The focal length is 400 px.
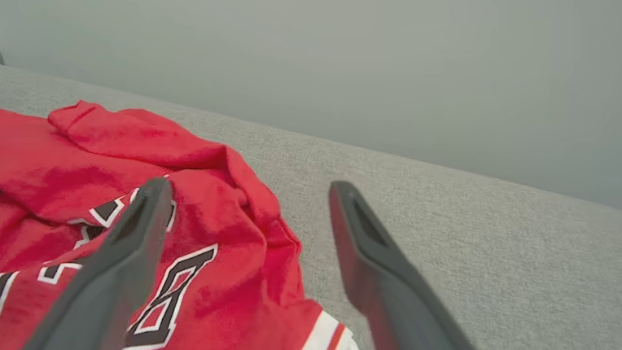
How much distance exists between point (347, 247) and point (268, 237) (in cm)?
16.2

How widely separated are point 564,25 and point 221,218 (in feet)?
1.436

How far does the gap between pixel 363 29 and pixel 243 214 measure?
0.364m

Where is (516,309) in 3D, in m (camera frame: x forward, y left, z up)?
(0.268, -0.121, -0.080)

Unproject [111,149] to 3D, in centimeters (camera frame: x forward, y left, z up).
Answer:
(25.8, 13.7, 1.7)

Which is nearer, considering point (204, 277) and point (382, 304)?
point (382, 304)

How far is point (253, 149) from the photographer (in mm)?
351

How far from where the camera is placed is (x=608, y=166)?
0.552 metres

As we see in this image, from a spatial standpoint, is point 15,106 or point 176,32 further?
point 176,32

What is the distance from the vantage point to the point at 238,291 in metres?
0.215

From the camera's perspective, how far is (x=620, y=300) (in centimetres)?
29.5

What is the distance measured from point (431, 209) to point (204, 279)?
0.632ft

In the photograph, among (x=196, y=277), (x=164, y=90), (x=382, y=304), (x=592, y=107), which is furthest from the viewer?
(x=164, y=90)

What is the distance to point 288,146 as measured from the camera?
366 millimetres

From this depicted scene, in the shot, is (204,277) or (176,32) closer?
(204,277)

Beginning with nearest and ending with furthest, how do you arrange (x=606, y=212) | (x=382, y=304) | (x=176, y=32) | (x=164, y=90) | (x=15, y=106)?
(x=382, y=304), (x=15, y=106), (x=606, y=212), (x=176, y=32), (x=164, y=90)

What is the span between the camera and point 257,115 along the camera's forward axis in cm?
61.8

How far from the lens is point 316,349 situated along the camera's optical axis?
0.196m

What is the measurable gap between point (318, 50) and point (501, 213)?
12.00 inches

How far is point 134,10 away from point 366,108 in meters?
0.374

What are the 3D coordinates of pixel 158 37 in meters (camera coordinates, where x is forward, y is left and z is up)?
(0.577, 0.233, 0.213)

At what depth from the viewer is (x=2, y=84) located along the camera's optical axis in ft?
1.197

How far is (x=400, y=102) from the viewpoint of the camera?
0.559 m
